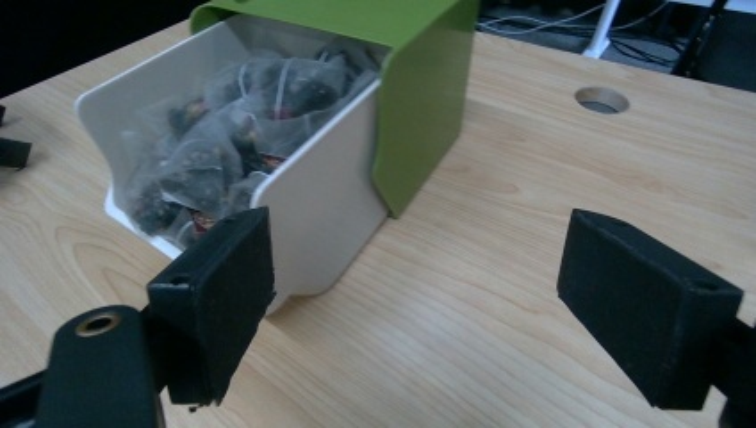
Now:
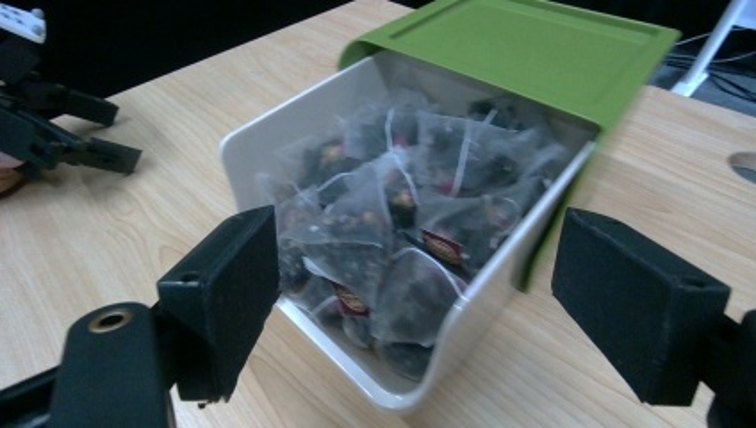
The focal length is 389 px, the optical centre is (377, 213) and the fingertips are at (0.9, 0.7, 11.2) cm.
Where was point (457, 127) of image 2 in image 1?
[281, 65]
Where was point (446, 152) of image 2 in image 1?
[271, 85]
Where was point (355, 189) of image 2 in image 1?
[206, 131]
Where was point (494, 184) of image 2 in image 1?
[316, 107]
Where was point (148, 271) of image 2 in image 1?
[44, 251]
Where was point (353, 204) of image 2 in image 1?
[203, 142]
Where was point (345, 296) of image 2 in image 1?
[200, 220]
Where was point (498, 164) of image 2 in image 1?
[314, 89]
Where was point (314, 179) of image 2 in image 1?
[177, 132]
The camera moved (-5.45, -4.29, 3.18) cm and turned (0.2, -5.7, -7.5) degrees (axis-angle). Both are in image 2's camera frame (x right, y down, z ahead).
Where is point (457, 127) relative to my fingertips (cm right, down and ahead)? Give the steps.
In image 1: (281, 65)
Lens distortion: small
Without the rotation = (281, 65) rotated by (-0.2, 5.7, 7.5) degrees = (341, 60)
Parallax in x = 341 - 457 = -116 px
Pixels from centre = 341 - 377 = -36 px
Depth = (focal length * move right - pixels from centre * move ahead) / parallax = (389 * (-5.45) - (-36) * 3.18) / (-116) = (-2120.05 - (-114.48)) / (-116) = -2005.57 / (-116) = 17.3 cm
Right of the camera = (x - centre x) * depth / focal length = (457 - 377) * 17.3 / 389 = 3.6 cm
Down from the camera = (y - centre y) * depth / focal length = (127 - 213) * 17.3 / 389 = -3.8 cm
Offset = (right, down, depth) - fingertips = (3.6, -3.8, 17.3) - (0.9, 0.7, 11.2) = (2.7, -4.5, 6.1) cm
Would the fingertips close on that exact spot? no
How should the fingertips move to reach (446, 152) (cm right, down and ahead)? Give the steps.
In image 1: (271, 85)
Lens distortion: small
Without the rotation = (271, 85) rotated by (-0.2, 5.7, 7.5) degrees = (329, 79)
Parallax in x = 329 - 446 = -117 px
Pixels from centre = 329 - 377 = -48 px
Depth = (focal length * move right - pixels from centre * move ahead) / parallax = (389 * (-5.45) - (-48) * 3.18) / (-117) = (-2120.05 - (-152.64)) / (-117) = -1967.41 / (-117) = 16.8 cm
Right of the camera = (x - centre x) * depth / focal length = (446 - 377) * 16.8 / 389 = 3.0 cm
Down from the camera = (y - centre y) * depth / focal length = (152 - 213) * 16.8 / 389 = -2.6 cm
Offset = (right, down, depth) - fingertips = (3.0, -2.6, 16.8) - (0.9, 0.7, 11.2) = (2.1, -3.3, 5.6) cm
Would the fingertips close on that exact spot? no
